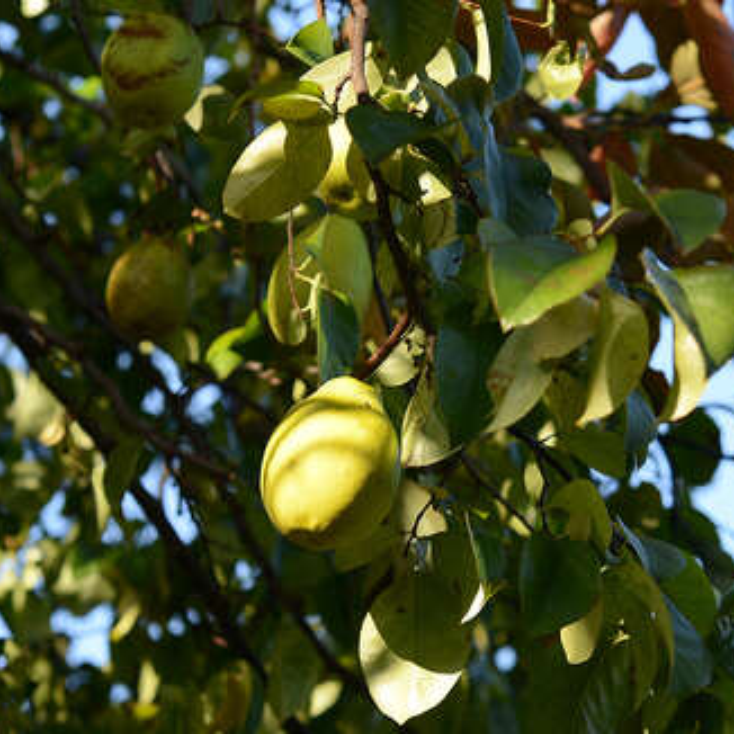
<question>What's the camera's distance to the unripe green fruit at pixel (332, 467), in cm? Reply in plain English.</question>
<answer>104cm from the camera.</answer>
<question>Quick one: depth of the green leaf at pixel (701, 325), in cm? Reply in plain English.</question>
<answer>Close to 98cm.</answer>
<question>Guess the length of the sunlit leaf at pixel (278, 172). I need it in cm. Reply in plain English.</question>
<answer>It comes to about 7cm.</answer>
